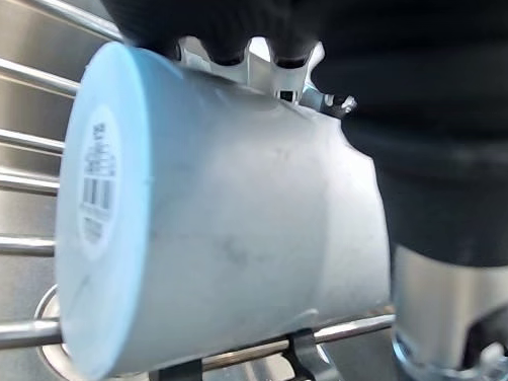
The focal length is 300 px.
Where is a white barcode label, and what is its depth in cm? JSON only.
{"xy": [100, 165], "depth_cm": 8.6}
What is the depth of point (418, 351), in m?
0.074
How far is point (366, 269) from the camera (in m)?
0.104
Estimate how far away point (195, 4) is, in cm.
6.9
